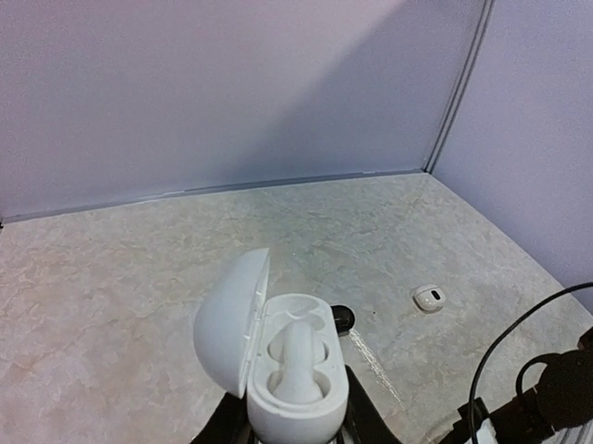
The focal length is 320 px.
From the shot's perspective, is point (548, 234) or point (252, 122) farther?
point (548, 234)

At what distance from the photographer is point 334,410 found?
59 millimetres

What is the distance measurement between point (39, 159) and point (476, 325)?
31.24 inches

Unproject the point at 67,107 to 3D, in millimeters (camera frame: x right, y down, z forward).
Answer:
(-362, -176, 394)

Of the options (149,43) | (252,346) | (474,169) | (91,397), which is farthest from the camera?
(474,169)

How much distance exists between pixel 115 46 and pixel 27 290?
1.255 ft

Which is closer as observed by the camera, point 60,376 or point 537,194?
point 60,376

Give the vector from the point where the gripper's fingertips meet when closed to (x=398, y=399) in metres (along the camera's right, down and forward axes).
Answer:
(0.128, 0.170, 0.236)

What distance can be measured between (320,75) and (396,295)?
0.447 meters

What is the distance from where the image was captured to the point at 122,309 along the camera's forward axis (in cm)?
35.3

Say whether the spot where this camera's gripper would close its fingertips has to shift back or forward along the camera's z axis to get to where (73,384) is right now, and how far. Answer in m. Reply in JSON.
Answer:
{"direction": "forward", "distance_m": 0.162}

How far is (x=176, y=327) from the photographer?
0.355 meters

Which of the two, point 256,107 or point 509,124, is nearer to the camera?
point 256,107

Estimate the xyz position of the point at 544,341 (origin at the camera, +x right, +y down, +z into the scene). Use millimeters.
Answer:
(474, 235, 435)

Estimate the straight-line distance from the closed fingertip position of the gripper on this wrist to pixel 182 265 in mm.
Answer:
384

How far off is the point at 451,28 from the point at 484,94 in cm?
22.7

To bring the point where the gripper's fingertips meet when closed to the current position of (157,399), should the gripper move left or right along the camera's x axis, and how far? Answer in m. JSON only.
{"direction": "left", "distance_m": 0.145}

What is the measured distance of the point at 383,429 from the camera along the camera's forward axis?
0.192 feet

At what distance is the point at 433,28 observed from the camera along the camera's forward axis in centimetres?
65.4

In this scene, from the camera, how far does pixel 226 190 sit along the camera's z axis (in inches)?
24.81

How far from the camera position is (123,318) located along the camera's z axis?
343 mm

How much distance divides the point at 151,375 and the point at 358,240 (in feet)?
1.359

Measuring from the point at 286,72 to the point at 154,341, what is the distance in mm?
509

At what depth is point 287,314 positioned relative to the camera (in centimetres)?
9.2

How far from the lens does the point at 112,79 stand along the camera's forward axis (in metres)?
0.410

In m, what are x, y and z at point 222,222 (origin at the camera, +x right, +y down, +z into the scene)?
(-0.123, 0.008, 0.539)

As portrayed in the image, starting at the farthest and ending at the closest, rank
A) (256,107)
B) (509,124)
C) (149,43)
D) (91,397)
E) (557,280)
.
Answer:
(509,124)
(557,280)
(256,107)
(149,43)
(91,397)
